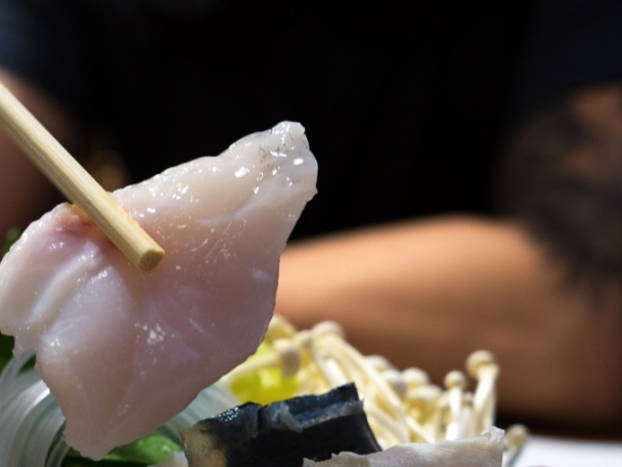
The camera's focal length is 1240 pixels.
**depth check: pixel [9, 171] vs the raw fish slice near [162, 309], which is farther**
pixel [9, 171]

**What's the depth to the black fish skin piece near [272, 454]?**
around 23.3 cm

**What's the 3D distance the raw fish slice near [162, 309] to the black fish skin piece near [272, 454]?**
around 3.4 cm

**what is distance of pixel [201, 320] to the camera**
around 23.3 cm

**In this picture, how far from the camera is pixel [63, 284]?**
around 22.8 cm

